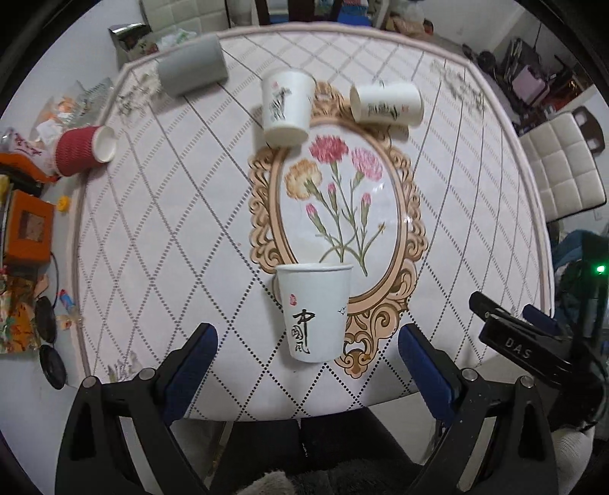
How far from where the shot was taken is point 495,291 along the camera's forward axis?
0.274 meters

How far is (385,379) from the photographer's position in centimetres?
25.0

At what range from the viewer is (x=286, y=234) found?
26.4cm

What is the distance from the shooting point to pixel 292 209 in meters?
0.268

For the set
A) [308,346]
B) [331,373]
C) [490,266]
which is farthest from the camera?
[490,266]

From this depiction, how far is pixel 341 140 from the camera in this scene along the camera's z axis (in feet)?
0.929

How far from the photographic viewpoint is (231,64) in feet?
0.961

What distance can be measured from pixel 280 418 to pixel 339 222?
250mm

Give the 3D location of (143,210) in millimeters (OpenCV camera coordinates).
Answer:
(-220, -64, 256)

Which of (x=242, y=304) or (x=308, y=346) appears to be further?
(x=242, y=304)

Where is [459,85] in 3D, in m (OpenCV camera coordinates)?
(0.343, -0.385, 0.328)

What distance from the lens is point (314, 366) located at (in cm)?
24.8

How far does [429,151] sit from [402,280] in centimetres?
20.3

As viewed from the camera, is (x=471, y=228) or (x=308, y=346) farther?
(x=471, y=228)

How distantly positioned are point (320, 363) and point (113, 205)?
1.189ft

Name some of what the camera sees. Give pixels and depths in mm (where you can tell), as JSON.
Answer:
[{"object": "grey cup", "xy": [192, 64]}, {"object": "flower medallion", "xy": [337, 213], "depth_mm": 270}, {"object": "red cup", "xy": [85, 149]}, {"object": "orange box", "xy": [27, 227]}]

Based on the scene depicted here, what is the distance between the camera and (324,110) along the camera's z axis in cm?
28.8

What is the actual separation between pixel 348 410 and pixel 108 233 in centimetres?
40.8
